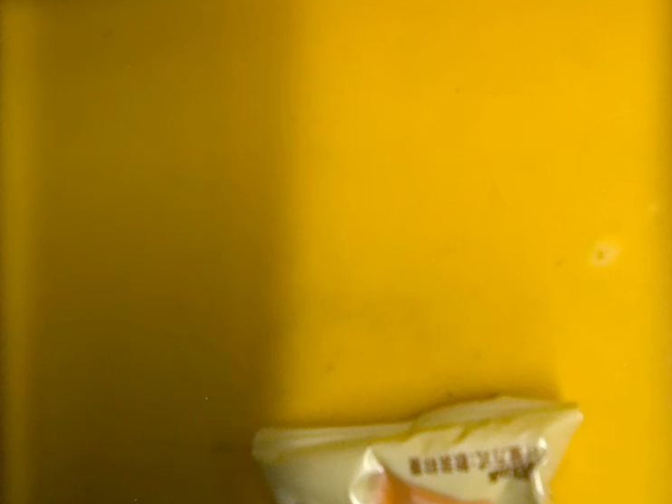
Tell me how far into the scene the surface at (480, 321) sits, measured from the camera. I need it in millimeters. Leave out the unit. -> 102
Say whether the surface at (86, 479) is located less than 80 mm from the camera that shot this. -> no
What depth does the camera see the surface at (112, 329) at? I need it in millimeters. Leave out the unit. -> 125
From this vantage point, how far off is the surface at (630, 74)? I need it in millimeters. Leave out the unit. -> 93
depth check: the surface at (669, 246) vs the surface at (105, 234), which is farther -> surface at (105, 234)
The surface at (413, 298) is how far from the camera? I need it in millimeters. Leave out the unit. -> 105
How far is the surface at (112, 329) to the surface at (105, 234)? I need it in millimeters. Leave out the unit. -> 17
